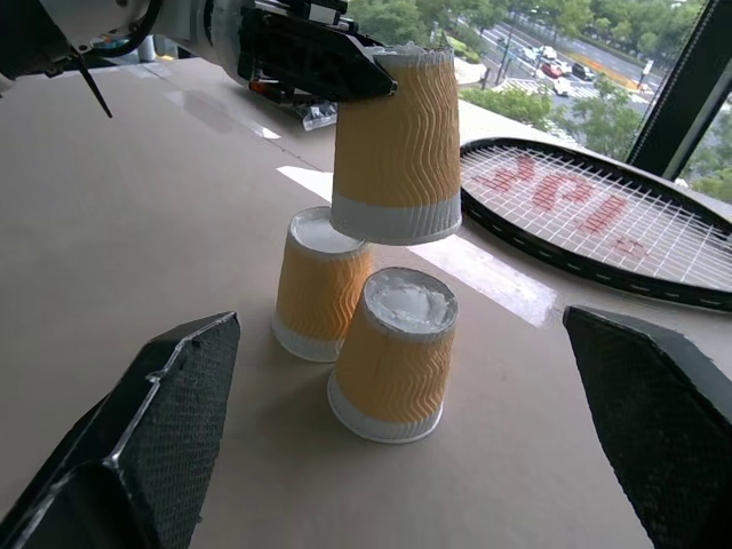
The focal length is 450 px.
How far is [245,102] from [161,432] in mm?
646

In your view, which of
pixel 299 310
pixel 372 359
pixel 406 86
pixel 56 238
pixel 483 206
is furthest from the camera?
pixel 483 206

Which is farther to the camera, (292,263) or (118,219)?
(118,219)

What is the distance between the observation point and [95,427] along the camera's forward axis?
6.1cm

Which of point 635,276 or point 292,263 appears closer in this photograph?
point 292,263

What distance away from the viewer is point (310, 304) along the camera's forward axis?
0.275 metres

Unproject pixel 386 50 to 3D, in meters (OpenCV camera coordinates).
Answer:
(0.012, -0.100, 0.202)

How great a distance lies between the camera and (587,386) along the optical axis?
0.305 ft

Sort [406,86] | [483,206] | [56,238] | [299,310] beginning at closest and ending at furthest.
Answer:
[406,86] → [299,310] → [56,238] → [483,206]

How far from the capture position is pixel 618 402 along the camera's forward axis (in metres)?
0.081

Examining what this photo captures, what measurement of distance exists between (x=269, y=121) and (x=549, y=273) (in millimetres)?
403

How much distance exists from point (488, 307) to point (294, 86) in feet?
0.755

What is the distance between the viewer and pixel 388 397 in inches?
9.63

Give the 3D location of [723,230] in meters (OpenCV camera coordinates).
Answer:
(0.406, -0.048, 0.497)

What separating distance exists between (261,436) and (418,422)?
91 millimetres

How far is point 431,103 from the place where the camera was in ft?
0.688

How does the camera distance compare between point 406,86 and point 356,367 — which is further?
point 356,367

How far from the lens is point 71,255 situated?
353 mm

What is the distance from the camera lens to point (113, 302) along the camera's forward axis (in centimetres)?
32.2

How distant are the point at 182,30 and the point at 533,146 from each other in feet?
1.554

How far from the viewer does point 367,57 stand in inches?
7.96

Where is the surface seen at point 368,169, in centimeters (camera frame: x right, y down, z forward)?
(0.5, -5.1, 22.3)

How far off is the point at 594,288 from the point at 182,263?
357 millimetres
